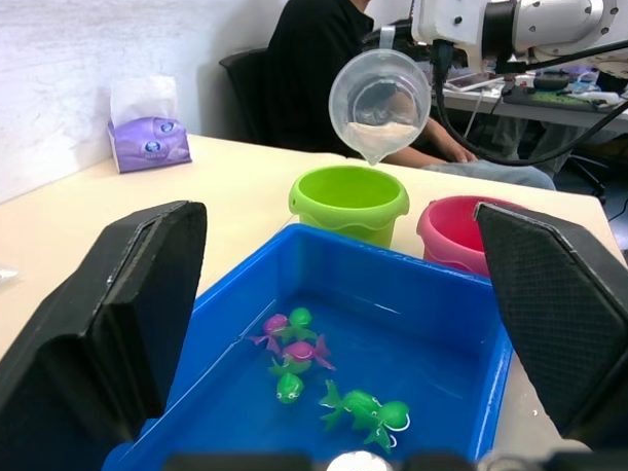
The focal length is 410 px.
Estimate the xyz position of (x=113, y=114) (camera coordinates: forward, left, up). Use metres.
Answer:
(0.672, 0.335, 0.202)

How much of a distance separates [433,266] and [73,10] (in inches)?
27.71

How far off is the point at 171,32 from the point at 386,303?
0.75m

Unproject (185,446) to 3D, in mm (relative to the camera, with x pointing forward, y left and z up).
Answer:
(255, 82, -134)

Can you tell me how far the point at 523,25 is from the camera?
0.31 metres

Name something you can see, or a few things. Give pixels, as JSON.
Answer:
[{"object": "clear cup", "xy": [381, 101]}]

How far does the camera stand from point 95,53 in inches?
27.20

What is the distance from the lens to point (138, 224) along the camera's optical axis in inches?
2.87

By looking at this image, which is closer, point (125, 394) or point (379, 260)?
point (125, 394)

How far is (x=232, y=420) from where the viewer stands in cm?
27.1

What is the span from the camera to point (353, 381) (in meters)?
0.30

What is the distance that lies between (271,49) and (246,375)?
926 millimetres

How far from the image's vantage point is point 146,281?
6.3cm

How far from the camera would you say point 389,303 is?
0.33 meters

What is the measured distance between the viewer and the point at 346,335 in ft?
1.11

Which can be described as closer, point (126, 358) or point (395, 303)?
point (126, 358)

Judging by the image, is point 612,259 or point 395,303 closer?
point 612,259

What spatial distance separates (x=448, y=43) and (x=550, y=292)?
32.7 cm
